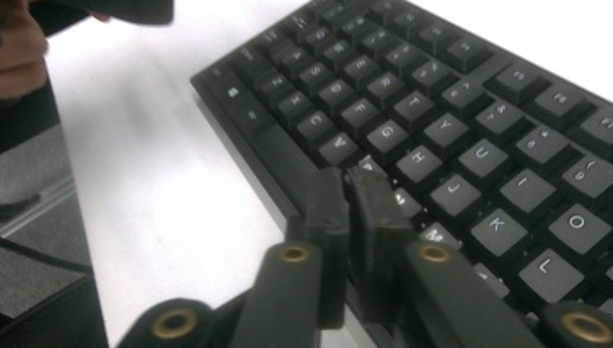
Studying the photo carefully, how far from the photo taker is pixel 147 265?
6.62 inches

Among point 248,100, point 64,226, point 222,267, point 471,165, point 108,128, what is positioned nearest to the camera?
point 471,165

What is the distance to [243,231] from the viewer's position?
0.17 metres

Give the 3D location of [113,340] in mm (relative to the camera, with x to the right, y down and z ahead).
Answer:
(-82, 70, 151)

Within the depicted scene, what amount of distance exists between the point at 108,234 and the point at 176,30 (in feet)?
0.57

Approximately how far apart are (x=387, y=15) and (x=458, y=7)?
0.06 metres

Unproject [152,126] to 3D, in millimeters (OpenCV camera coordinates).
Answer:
(-96, -30, 223)

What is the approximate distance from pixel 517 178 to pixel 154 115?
206mm

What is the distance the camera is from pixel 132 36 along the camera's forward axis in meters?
0.29

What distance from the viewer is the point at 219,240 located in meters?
0.17

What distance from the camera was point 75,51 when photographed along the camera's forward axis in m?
0.30

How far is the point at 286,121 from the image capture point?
6.86 inches

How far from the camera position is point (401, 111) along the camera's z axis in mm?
154

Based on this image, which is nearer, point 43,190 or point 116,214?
point 116,214

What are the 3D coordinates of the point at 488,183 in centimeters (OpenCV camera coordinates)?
(6.7, 0.4, 12.8)

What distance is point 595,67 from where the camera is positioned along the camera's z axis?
17.0 centimetres

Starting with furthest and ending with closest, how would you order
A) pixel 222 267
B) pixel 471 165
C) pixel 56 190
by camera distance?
pixel 56 190, pixel 222 267, pixel 471 165

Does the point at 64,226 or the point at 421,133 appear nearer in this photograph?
the point at 421,133

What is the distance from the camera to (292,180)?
0.15m

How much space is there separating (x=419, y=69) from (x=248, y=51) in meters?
0.10

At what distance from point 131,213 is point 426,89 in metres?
0.16

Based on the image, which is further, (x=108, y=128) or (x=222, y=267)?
(x=108, y=128)

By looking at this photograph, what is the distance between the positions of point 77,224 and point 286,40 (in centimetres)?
109.6
